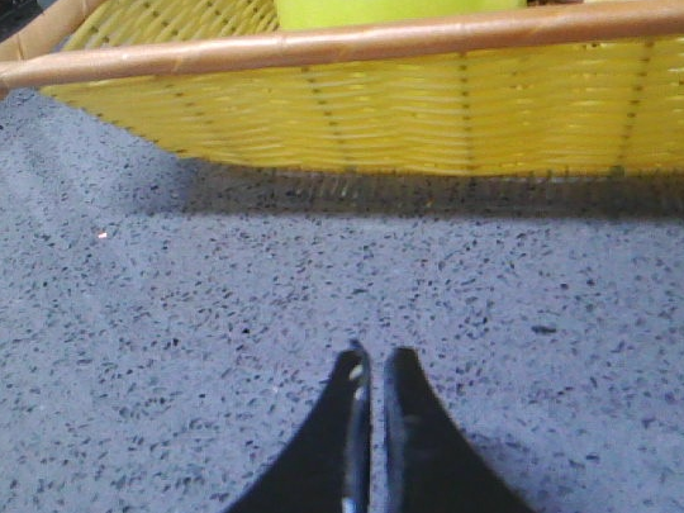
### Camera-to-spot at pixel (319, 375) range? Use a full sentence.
As far as I can tell, the spot at pixel (319, 375) is 0.171 m from the camera.

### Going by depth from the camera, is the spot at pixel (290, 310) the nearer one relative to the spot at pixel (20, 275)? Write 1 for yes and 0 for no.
1

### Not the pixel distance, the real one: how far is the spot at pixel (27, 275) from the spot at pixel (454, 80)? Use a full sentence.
The distance of the spot at pixel (27, 275) from the spot at pixel (454, 80) is about 0.163 m.

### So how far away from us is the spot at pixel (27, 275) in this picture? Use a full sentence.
The distance between the lens and the spot at pixel (27, 275) is 0.227 m.

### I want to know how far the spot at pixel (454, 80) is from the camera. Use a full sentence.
Measured from the camera, the spot at pixel (454, 80) is 0.166 m away.

